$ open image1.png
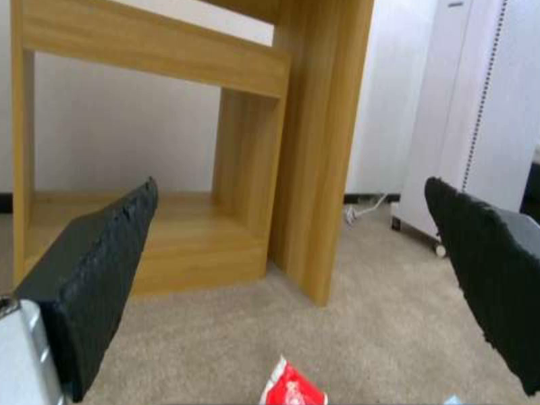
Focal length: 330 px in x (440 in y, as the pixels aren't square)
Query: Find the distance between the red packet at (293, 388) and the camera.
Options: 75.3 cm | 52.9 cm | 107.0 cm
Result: 52.9 cm
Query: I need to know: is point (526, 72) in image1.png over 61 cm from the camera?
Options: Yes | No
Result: Yes
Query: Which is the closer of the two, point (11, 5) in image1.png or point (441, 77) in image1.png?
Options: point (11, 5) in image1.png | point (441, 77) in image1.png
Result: point (11, 5) in image1.png
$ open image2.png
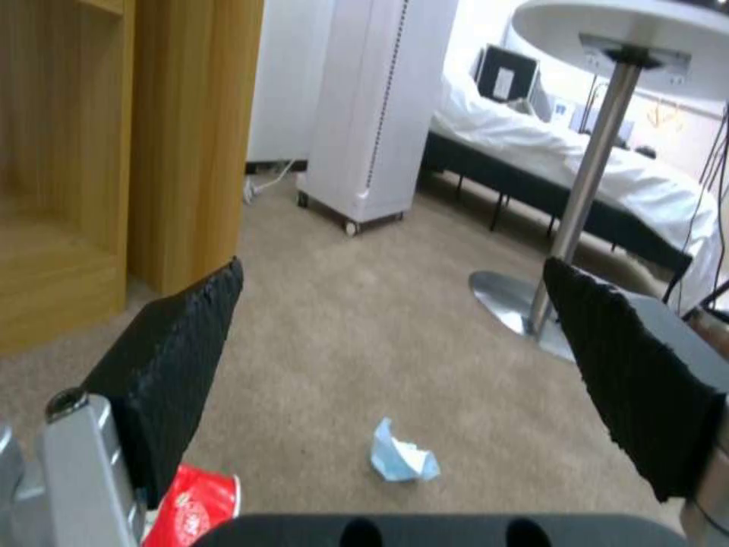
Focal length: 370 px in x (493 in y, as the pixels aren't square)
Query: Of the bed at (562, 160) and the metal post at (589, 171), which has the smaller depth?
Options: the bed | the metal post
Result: the metal post
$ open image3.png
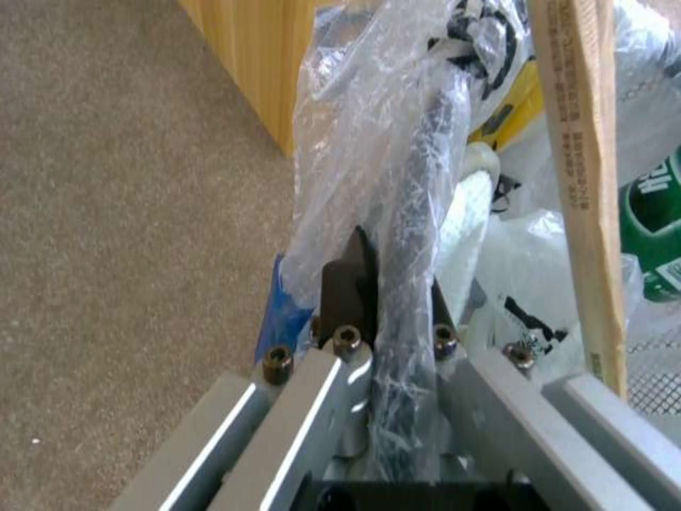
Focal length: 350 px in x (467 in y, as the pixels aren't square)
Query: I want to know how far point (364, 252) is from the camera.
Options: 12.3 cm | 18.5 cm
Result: 12.3 cm
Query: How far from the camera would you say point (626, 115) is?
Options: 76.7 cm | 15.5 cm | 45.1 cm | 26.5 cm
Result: 15.5 cm
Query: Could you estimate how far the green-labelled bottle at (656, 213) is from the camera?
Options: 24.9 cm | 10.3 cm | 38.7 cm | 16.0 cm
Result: 16.0 cm
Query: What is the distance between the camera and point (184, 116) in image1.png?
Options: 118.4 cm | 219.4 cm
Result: 118.4 cm
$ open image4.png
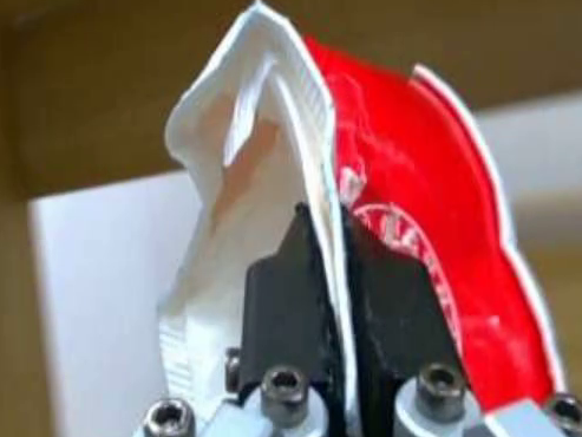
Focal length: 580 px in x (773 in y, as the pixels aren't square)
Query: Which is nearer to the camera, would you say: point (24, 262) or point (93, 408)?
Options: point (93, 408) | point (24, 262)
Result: point (24, 262)
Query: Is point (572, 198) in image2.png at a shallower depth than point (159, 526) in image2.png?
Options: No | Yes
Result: No
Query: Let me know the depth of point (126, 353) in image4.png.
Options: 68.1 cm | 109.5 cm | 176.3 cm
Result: 109.5 cm
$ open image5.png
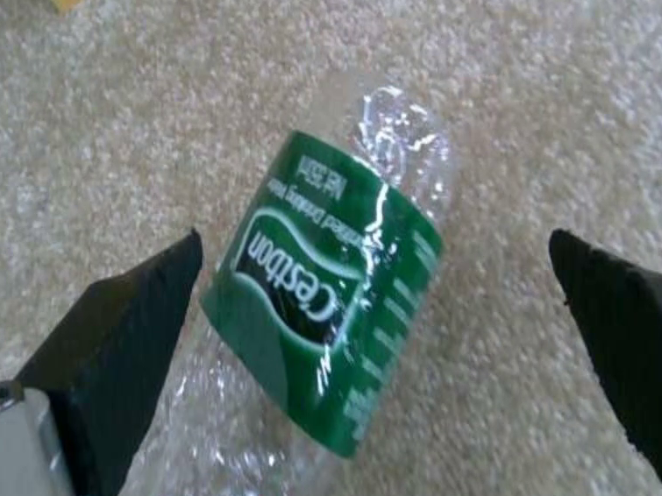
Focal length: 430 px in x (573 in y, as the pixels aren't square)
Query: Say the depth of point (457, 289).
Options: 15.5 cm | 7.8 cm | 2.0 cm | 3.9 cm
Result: 15.5 cm
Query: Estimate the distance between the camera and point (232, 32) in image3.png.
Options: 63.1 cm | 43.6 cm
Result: 43.6 cm
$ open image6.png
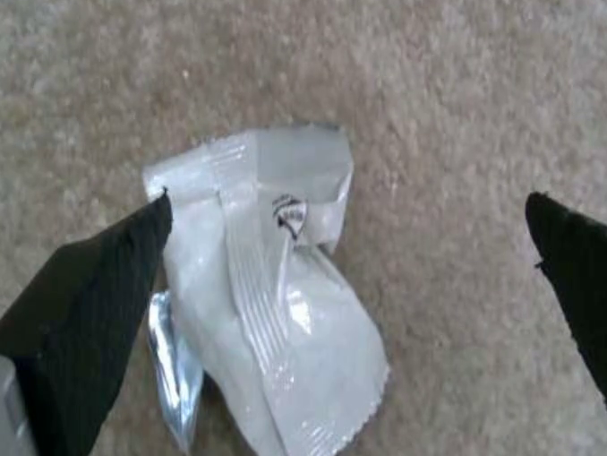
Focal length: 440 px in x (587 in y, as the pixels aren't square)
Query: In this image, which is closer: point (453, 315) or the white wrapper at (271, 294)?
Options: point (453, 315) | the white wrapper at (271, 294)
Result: the white wrapper at (271, 294)
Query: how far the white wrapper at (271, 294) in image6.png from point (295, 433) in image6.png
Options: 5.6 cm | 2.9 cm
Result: 2.9 cm
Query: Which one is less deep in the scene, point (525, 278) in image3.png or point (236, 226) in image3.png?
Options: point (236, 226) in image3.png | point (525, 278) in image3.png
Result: point (525, 278) in image3.png
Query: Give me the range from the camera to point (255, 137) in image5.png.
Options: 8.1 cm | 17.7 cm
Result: 17.7 cm
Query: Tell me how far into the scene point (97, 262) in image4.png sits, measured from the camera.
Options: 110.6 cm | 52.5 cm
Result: 110.6 cm
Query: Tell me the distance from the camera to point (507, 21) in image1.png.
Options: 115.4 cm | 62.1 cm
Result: 115.4 cm
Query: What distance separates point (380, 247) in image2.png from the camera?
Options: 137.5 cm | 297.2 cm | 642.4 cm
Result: 137.5 cm
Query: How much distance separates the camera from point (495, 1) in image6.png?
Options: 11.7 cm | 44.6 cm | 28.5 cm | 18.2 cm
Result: 18.2 cm
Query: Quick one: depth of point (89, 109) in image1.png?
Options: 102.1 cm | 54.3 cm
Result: 102.1 cm
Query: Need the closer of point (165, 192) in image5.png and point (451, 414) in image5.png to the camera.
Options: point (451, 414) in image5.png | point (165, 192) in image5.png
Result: point (451, 414) in image5.png
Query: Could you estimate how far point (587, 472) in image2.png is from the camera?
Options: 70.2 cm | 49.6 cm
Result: 70.2 cm
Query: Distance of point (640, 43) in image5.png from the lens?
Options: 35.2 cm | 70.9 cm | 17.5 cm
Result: 17.5 cm
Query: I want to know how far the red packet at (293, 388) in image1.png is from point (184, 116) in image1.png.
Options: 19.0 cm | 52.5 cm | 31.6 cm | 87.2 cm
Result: 87.2 cm
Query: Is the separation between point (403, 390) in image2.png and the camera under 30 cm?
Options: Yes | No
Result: No
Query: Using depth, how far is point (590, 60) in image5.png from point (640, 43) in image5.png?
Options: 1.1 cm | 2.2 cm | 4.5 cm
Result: 2.2 cm
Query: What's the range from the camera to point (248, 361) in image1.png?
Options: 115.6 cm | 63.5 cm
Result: 63.5 cm
